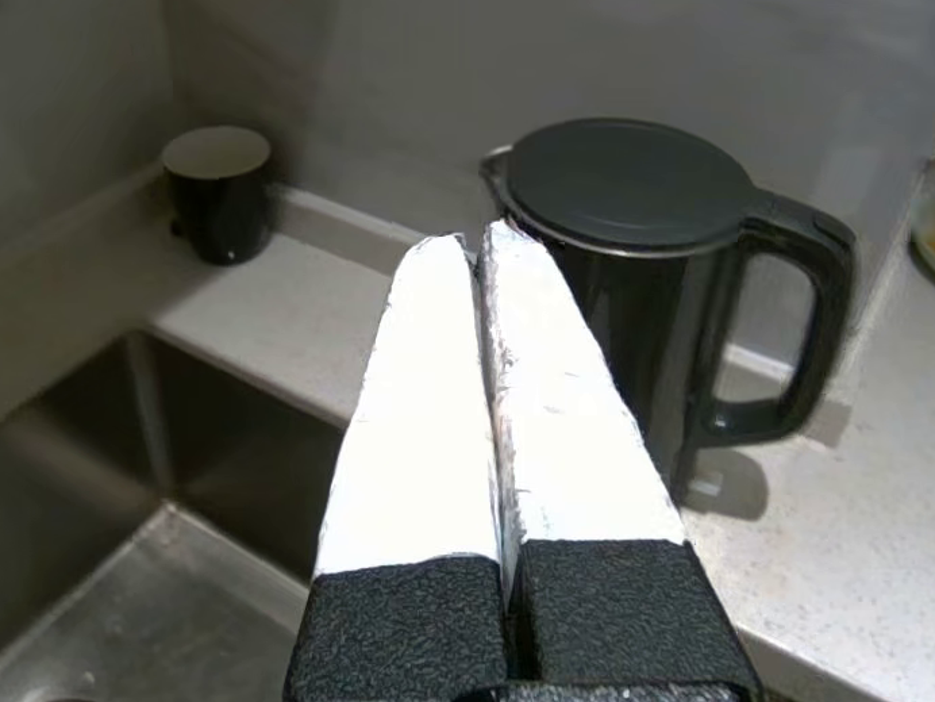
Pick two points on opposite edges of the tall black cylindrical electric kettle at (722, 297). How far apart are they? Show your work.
Physical size ~ 19.9 cm
Endpoints: (613, 120), (801, 425)
Size in pixels = sqrt((801 - 613)**2 + (425 - 120)**2) = 358 px
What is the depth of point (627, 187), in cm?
44.7
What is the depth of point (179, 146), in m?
0.74
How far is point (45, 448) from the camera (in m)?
0.68
